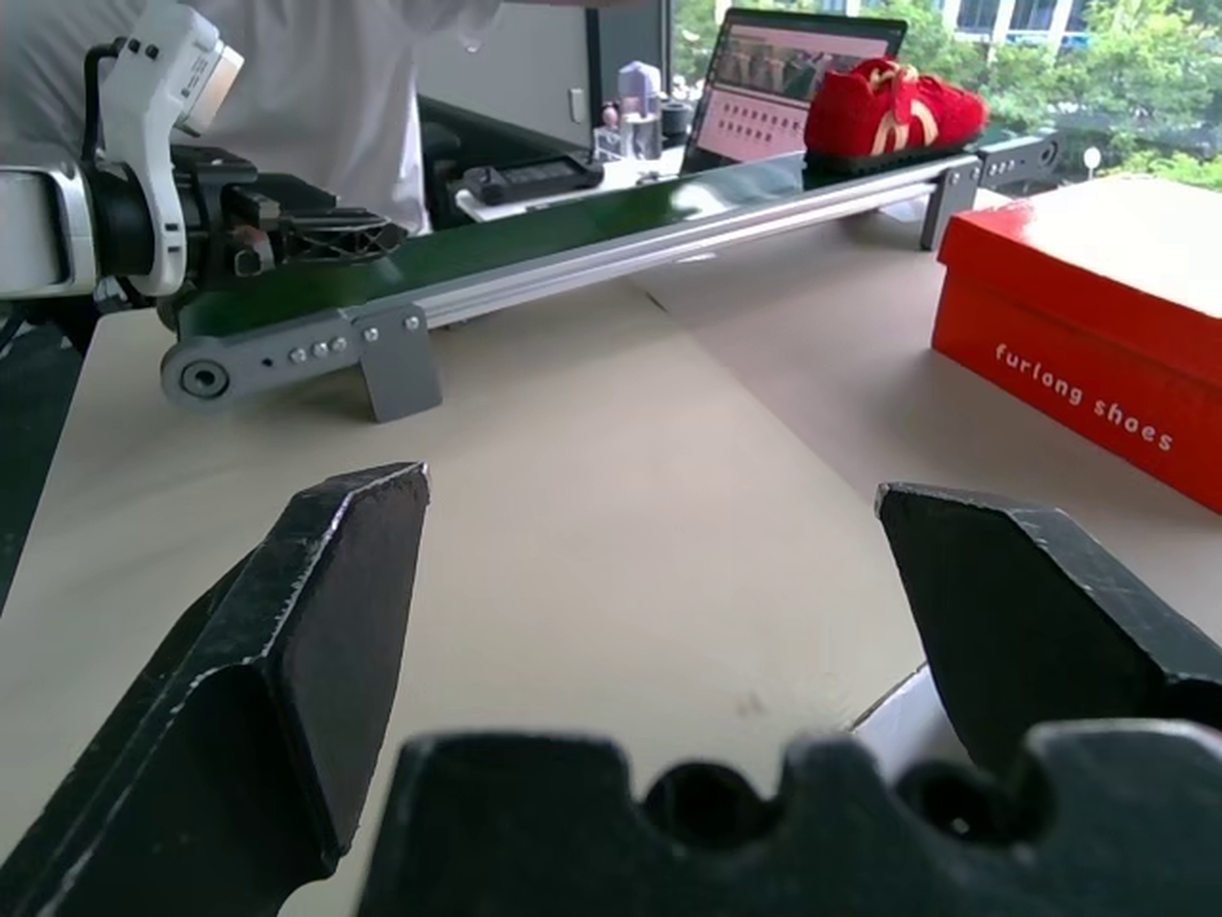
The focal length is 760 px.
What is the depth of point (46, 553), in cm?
32.6
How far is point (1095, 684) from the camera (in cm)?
6.4
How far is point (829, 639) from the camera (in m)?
0.27
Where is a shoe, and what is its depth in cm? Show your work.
Pixel: (875, 115)
Opposite edges: (807, 128), (971, 93)
Size in pixels = sqrt((971 - 807)**2 + (128 - 93)**2) = 168 px
Physical size ~ 10.9 cm
Depth = focal length * physical size / size in pixels = 760 * 10.9 / 168 = 49.3 cm
